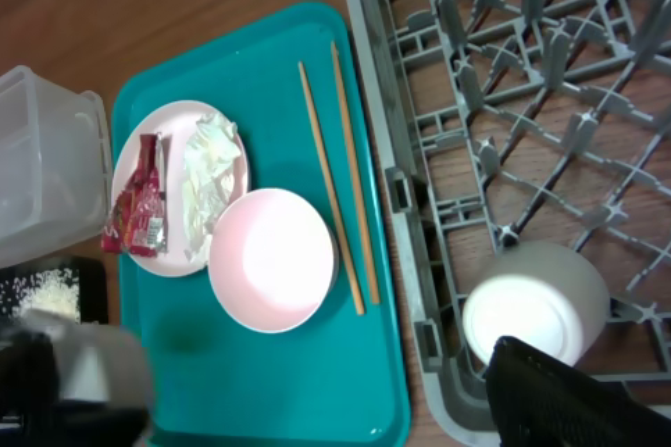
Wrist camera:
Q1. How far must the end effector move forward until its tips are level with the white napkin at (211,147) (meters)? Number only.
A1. 0.343

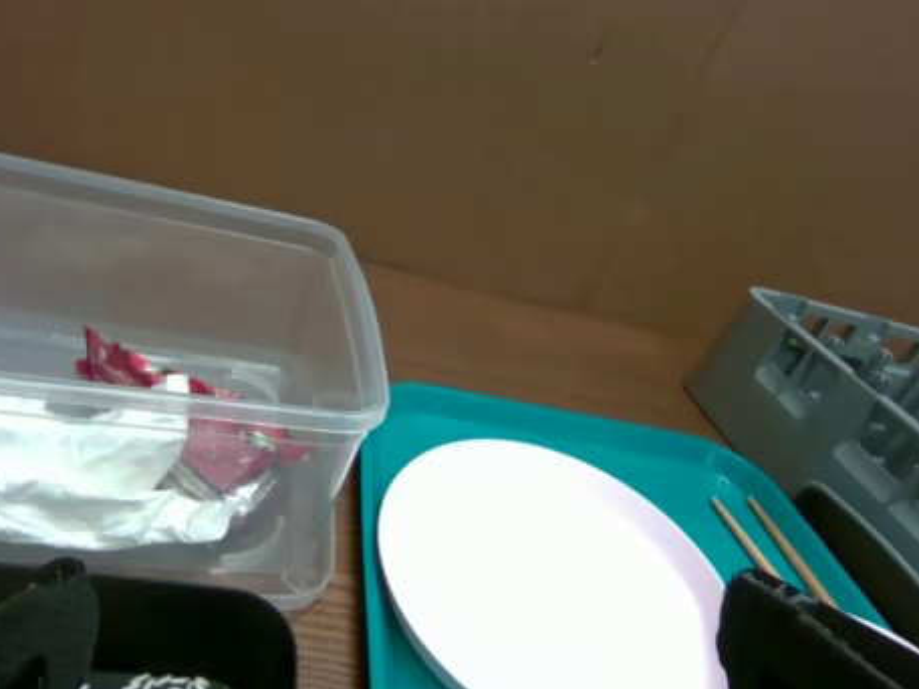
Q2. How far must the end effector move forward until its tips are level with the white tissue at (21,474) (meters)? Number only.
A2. 0.133

